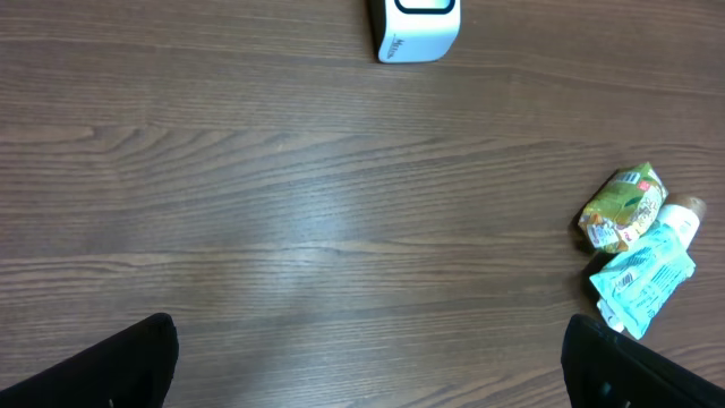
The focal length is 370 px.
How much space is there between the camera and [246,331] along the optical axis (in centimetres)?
35.9

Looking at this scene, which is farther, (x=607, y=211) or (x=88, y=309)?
(x=607, y=211)

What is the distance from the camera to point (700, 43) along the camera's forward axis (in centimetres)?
59.8

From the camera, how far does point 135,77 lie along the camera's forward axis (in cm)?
36.9

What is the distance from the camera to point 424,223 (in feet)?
1.393

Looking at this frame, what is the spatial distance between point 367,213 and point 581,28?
0.434m

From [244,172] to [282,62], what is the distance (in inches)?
5.25

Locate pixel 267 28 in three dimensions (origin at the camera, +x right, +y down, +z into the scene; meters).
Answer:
(-0.109, -0.199, 0.413)

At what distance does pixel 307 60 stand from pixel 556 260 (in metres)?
0.390

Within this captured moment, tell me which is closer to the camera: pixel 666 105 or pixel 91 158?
pixel 91 158

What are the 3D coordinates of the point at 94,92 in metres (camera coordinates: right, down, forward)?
(-0.265, -0.111, 0.357)

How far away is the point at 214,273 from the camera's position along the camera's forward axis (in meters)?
0.360

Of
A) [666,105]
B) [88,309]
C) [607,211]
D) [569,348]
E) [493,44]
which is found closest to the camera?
[569,348]

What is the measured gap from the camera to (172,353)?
9.4 cm

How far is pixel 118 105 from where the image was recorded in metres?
0.361

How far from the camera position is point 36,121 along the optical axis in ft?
1.119

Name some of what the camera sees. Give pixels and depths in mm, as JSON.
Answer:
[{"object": "scanner", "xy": [418, 27], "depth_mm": 395}]

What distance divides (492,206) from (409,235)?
0.378 feet
